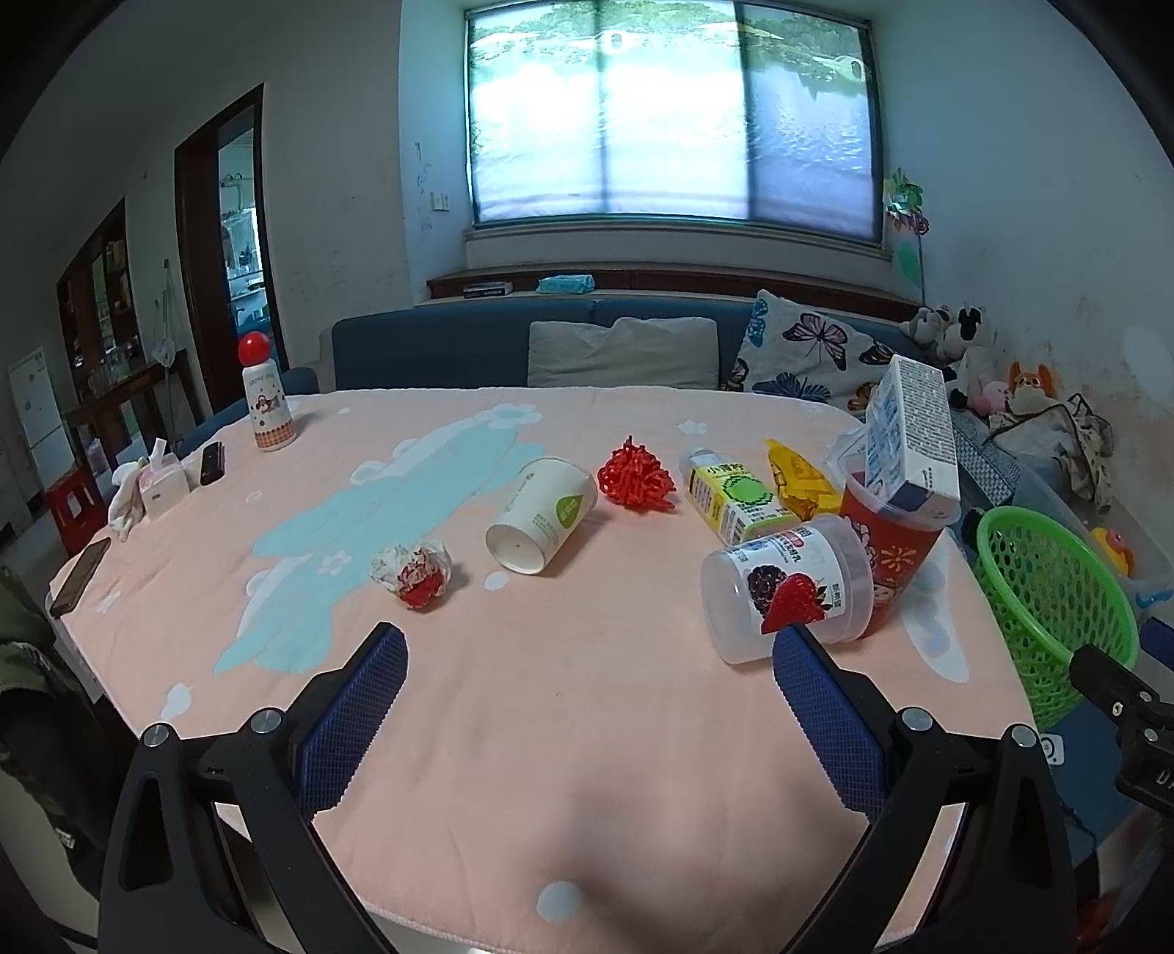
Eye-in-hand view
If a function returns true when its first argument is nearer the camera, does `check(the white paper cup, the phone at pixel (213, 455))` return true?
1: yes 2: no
1

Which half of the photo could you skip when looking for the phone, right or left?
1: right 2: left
1

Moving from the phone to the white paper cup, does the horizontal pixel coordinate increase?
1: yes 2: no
1

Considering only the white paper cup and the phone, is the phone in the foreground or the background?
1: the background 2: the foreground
1

